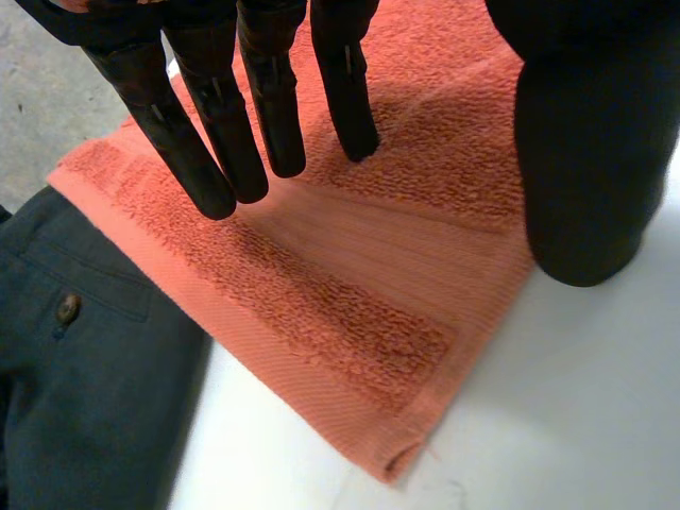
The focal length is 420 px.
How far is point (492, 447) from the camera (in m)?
0.099
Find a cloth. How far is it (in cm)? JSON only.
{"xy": [102, 374], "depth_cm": 17.3}
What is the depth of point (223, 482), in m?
0.128
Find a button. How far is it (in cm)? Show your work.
Position in the image: (69, 307)
Endpoints: (61, 323), (76, 295)
Apparent size = √((76 - 61)² + (323 - 295)²) = 32 px
Real size ≈ 1.5 cm
Distance from the camera = focal length · real size / apparent size = 420 · 1.5 / 32 = 19.7 cm
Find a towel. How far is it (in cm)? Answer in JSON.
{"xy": [359, 287], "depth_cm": 13.6}
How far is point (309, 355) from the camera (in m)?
0.131
